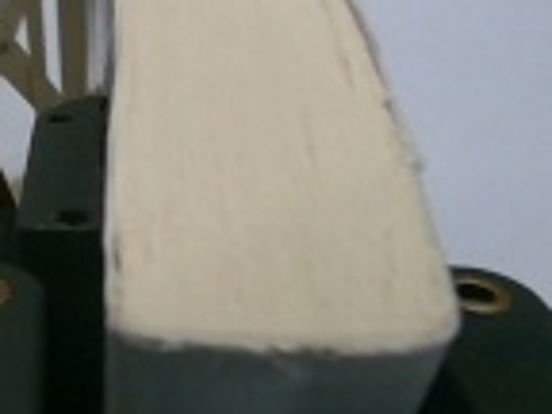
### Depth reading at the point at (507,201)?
approx. 0.449 meters

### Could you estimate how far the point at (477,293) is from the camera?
approx. 0.084 meters

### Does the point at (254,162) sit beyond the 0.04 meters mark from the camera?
yes

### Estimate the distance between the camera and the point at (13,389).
approx. 0.062 meters

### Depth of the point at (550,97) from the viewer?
approx. 0.491 meters

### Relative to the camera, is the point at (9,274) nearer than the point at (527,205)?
yes

